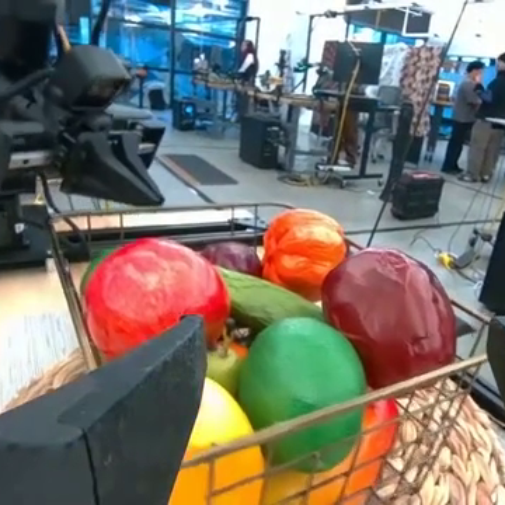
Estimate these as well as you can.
Operator: Would the gripper have to move left or right to meet the basket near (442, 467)?
Robot: Right.
Operator: Project the fingertip-to-glossy red fruit near (155, 285) vector onto the approach axis: how long is it?
Robot: 12.8 cm.
Operator: Give the horizontal offset in the image from the fingertips to the glossy red fruit near (155, 285).
Robot: 9.6 cm to the left.
Operator: How far does the arm still need to advance before the fingertips are even with the basket?
Robot: 15.7 cm.
